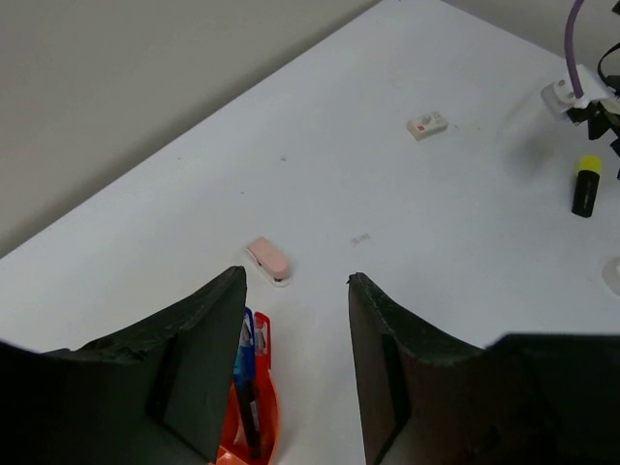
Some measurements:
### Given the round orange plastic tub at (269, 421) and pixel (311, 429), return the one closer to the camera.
For the round orange plastic tub at (269, 421) versus pixel (311, 429), closer to the camera is the round orange plastic tub at (269, 421).

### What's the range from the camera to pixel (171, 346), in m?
Relative to the camera, pixel (171, 346) sits at a depth of 0.077 metres.

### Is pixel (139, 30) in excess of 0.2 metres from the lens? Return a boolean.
true

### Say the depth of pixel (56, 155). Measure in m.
Pixel (56, 155) is at a depth of 0.453 metres.

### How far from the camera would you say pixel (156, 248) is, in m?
The distance between the lens and pixel (156, 248) is 0.480 metres.

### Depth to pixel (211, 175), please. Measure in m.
Along the camera's viewing axis, pixel (211, 175) is 0.538 metres out.

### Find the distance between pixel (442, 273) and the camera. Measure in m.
Relative to the camera, pixel (442, 273) sits at a depth of 0.473 metres.

